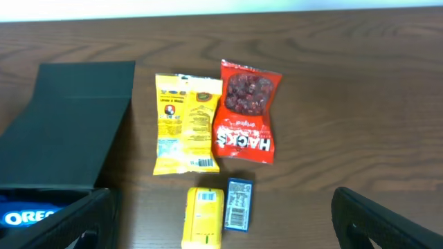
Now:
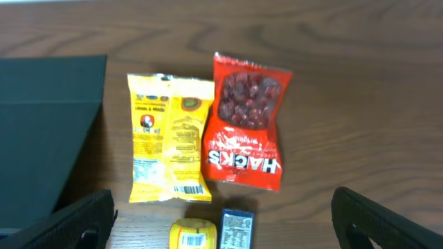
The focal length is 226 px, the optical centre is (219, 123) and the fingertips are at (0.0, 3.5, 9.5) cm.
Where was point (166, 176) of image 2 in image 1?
[184, 151]
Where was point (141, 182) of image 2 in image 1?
[164, 157]
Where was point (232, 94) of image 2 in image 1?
[236, 90]
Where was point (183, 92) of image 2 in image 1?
[197, 88]
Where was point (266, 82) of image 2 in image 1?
[261, 81]
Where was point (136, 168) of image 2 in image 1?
[160, 146]
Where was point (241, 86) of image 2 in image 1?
[243, 84]
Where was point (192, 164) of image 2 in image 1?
[205, 142]
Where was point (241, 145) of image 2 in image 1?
[242, 128]
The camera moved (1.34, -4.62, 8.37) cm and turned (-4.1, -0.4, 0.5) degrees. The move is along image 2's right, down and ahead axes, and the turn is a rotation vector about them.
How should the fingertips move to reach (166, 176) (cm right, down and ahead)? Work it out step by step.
Match in image 1: (184, 151)
Lens distortion: small
Corrected for the turn = (184, 151) rotated by (4.1, 0.4, -0.5) degrees = (186, 135)
Disparity in y = 135 - 176 = -41 px
Pixels from centre = 135 - 123 = 12 px
Depth = (focal length · move down - pixels from centre · move ahead) / disparity = (226 · (-4.62) - 12 · 8.37) / (-41) = (-1044.12 - 100.44) / (-41) = -1144.56 / (-41) = 27.9 cm
Right of the camera = (x - centre x) · depth / focal length = (166 - 219) · 27.9 / 226 = -6.5 cm
Down from the camera = (y - centre y) · depth / focal length = (176 - 123) · 27.9 / 226 = 6.5 cm
From the fingertips = (right, down, depth) - fingertips = (-6.5, 6.5, 27.9) - (0.0, 3.5, 9.5) = (-6.5, 3.0, 18.4) cm
If I closed now, would that point be between the fingertips? no
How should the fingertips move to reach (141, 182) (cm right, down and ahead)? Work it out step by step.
Match in image 1: (164, 157)
Lens distortion: small
Corrected for the turn = (164, 157) rotated by (4.1, 0.4, -0.5) degrees = (166, 141)
Disparity in y = 141 - 182 = -41 px
Pixels from centre = 141 - 123 = 18 px
Depth = (focal length · move down - pixels from centre · move ahead) / disparity = (226 · (-4.62) - 18 · 8.37) / (-41) = (-1044.12 - 150.66) / (-41) = -1194.78 / (-41) = 29.1 cm
Right of the camera ≈ -10.1 cm
Down from the camera ≈ 7.7 cm
From the fingertips = (right, down, depth) - fingertips = (-10.1, 7.7, 29.1) - (0.0, 3.5, 9.5) = (-10.1, 4.2, 19.6) cm
If I closed now, would that point be between the fingertips? no
